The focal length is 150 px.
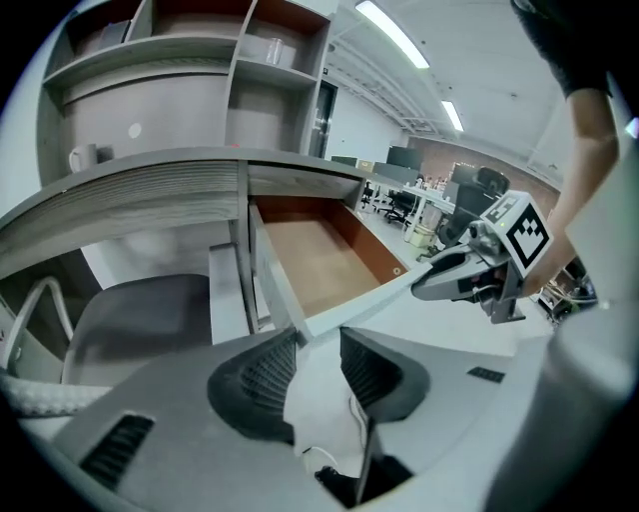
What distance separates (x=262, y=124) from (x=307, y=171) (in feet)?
1.398

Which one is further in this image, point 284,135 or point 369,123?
point 369,123

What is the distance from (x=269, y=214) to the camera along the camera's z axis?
0.276 meters

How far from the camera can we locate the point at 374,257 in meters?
0.241

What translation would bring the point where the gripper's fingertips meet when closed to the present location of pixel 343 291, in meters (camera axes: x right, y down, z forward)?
(0.026, -0.003, 0.095)

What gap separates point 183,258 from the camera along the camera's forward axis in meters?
0.495

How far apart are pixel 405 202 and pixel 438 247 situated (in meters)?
0.996

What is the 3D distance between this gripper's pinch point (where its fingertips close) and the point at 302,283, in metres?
0.093

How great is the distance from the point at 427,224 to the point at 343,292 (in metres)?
2.374

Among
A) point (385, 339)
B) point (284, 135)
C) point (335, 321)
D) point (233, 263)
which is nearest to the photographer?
point (385, 339)

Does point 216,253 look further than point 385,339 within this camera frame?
Yes

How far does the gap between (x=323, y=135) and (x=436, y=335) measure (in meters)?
3.994

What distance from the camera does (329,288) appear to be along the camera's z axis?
0.201 m

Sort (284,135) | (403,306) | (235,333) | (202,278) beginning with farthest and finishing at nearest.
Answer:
1. (403,306)
2. (284,135)
3. (202,278)
4. (235,333)

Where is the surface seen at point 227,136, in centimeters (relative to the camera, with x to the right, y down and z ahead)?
(-30.2, -38.8, 36.9)

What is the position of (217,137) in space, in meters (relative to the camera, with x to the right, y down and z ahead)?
(-0.331, -0.382, 0.355)

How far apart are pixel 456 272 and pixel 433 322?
117.5 centimetres

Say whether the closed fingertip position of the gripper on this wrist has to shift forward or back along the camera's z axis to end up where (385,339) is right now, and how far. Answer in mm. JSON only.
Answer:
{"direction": "back", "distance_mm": 25}

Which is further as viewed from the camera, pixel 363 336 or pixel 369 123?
pixel 369 123

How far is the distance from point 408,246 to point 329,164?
222.4cm

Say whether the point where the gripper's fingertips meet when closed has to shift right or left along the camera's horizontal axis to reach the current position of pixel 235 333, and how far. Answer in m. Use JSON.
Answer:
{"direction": "left", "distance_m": 0.116}

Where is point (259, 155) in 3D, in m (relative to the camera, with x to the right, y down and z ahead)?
(-0.057, -0.094, 0.121)

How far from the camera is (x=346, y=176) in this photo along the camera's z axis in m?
0.244

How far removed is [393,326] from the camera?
0.890 meters

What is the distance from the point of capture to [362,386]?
0.079 meters

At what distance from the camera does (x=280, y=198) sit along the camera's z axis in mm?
264

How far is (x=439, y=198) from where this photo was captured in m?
1.559
